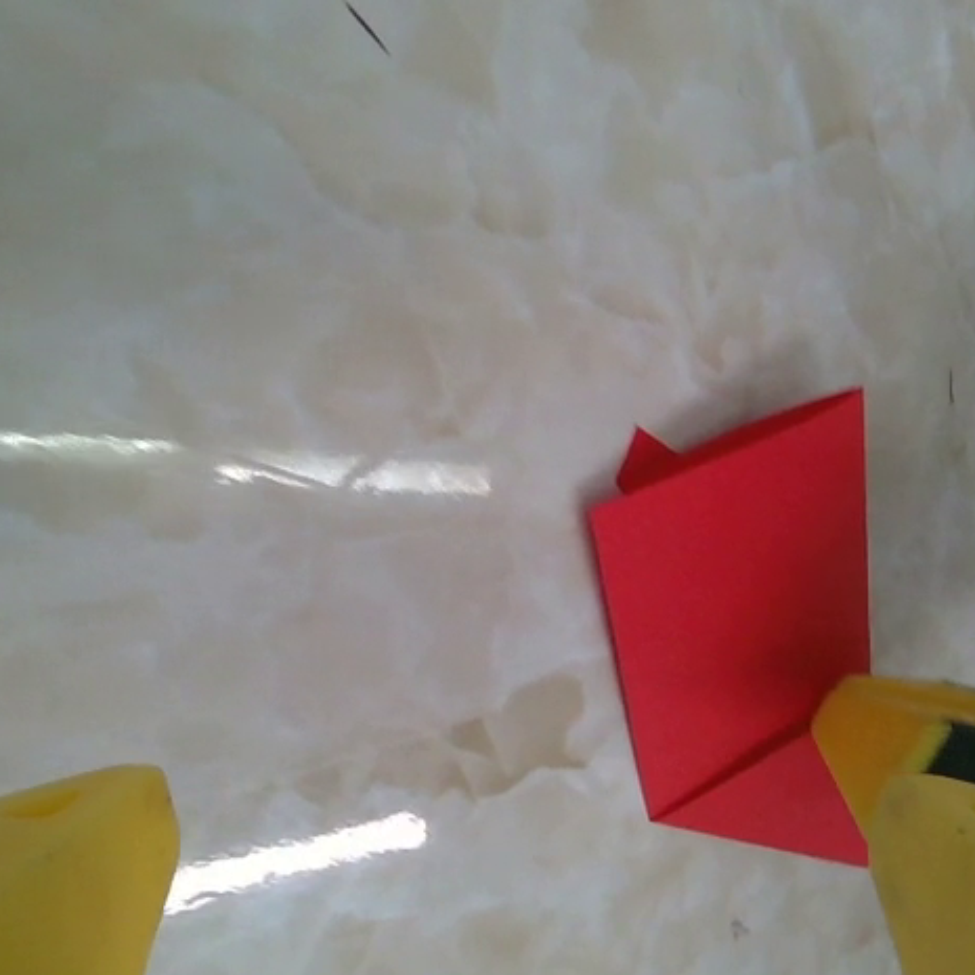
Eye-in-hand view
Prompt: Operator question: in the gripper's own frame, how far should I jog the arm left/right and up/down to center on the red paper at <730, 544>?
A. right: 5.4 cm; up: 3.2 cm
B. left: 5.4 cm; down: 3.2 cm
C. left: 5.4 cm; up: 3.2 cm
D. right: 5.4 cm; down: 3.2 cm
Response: D. right: 5.4 cm; down: 3.2 cm

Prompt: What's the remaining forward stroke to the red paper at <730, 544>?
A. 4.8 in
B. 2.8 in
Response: A. 4.8 in

